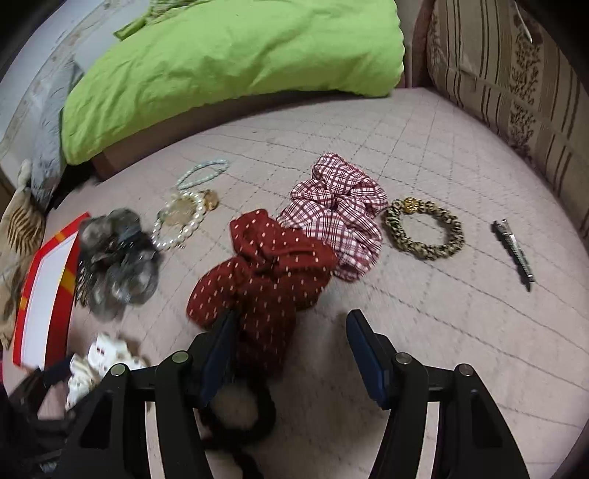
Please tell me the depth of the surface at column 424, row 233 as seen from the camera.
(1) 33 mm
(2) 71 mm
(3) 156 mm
(3)
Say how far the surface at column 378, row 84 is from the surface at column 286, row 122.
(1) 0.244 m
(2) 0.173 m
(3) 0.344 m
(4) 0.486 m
(2)
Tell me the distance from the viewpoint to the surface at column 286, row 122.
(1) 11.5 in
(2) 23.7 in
(1)
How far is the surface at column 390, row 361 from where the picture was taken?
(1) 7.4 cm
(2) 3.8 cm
(1)
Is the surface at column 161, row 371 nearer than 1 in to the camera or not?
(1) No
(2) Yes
(1)
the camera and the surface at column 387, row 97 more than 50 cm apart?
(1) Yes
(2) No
(2)
